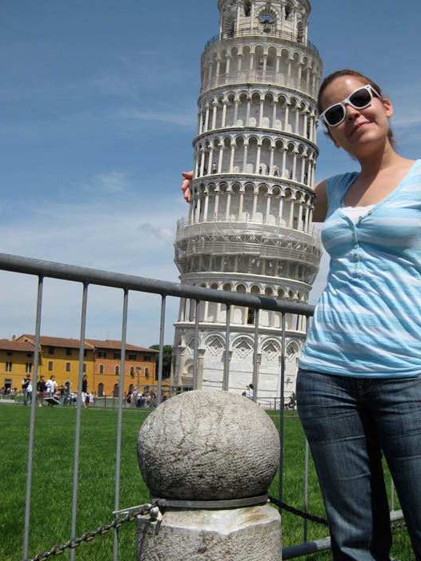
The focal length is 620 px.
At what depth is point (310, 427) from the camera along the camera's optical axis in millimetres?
2147

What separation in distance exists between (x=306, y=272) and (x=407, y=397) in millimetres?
50825

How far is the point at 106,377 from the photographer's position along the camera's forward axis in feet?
225

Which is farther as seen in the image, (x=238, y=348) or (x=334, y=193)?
(x=238, y=348)

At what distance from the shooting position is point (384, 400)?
1972mm

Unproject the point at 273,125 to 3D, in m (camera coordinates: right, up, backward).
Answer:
(5.16, 12.73, -50.28)

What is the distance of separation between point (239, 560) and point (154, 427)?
0.55 metres

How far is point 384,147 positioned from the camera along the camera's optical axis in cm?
226

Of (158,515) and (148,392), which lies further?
(148,392)

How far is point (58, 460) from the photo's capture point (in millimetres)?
8465

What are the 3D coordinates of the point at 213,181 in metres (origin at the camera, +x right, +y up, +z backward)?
(0.23, 8.21, -50.58)

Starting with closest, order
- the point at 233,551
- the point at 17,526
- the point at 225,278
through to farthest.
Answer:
the point at 233,551
the point at 17,526
the point at 225,278

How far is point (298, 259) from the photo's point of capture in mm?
50273

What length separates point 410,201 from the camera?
2059 millimetres

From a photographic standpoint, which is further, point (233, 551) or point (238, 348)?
point (238, 348)

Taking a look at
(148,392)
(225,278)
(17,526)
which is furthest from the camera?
(225,278)

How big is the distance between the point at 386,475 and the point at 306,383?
14.6ft

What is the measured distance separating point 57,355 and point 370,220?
59.7 metres

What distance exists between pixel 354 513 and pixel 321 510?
11.5 feet

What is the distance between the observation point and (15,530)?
4477 millimetres

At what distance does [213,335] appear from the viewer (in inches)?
1819

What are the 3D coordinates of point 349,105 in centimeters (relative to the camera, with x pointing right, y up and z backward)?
(51, 65, -225)

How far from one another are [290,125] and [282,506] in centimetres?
5040
